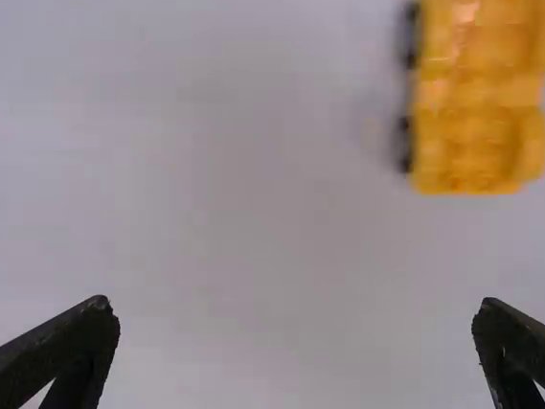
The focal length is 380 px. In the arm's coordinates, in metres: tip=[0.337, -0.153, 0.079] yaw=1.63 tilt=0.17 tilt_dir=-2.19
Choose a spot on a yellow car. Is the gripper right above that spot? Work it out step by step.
Yellow car: pixel (480, 84)
Where the gripper would land: (320, 178)
Gap right in the picture ≈ 0.063 m
Gap up in the picture ≈ 0.051 m
Picture right, in the arm's axes = (cos(yaw), sin(yaw)) = (cos(1.63), sin(1.63)) = (-0.059, 0.998)
Picture up, in the arm's axes = (-sin(yaw), cos(yaw)) = (-0.998, -0.059)
Move = gap right × picture right + gap up × picture up = 0.063 × (-0.059, 0.998) + 0.051 × (-0.998, -0.059) = (-0.055, 0.060) m
New position = tip + move = (0.337, -0.153) + (-0.055, 0.060) = (0.282, -0.093) m
Distance to move = √((-0.055)² + 0.060²) = 0.081 m
Lined up (within 0.02 m)? 0.081 ≥ 0.02, so no
